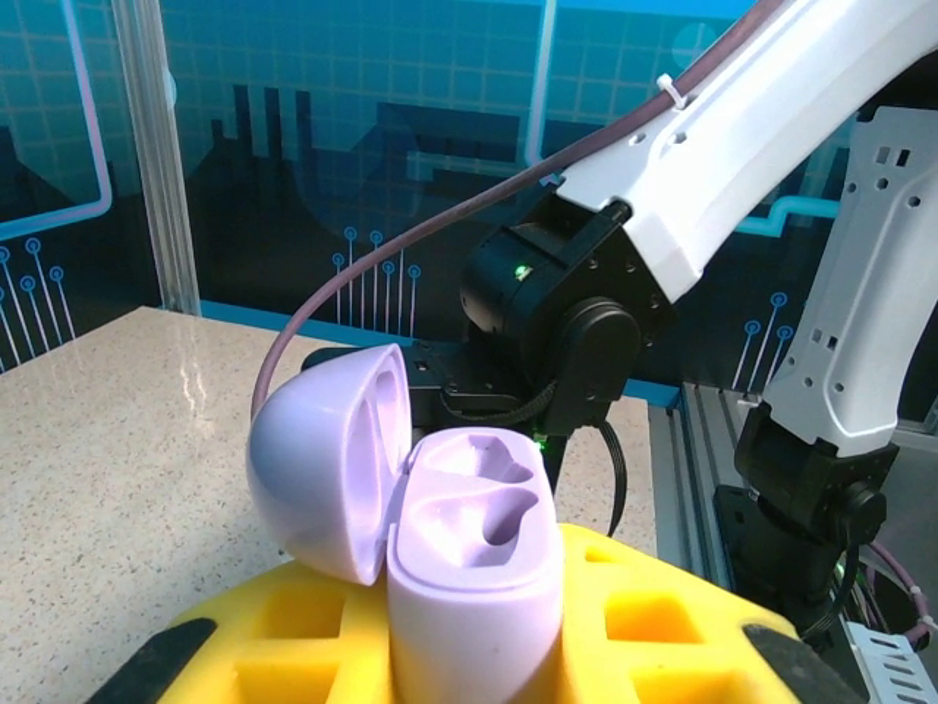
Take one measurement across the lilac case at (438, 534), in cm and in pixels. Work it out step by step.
Real size ≈ 4.6 cm
Opposite edges: (310, 370), (550, 677)
Size in pixels = √((550 − 310)² + (677 − 370)²) = 390 px
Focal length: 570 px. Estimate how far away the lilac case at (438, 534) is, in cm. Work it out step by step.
Depth = focal length × real size / size in pixels = 570 × 4.6 / 390 = 6.7 cm
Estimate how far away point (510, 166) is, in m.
0.677
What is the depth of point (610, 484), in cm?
53.7
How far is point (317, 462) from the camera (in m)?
0.063
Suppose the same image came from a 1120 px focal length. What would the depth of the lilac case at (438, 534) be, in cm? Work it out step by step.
Depth = focal length × real size / size in pixels = 1120 × 4.6 / 390 = 13.2 cm
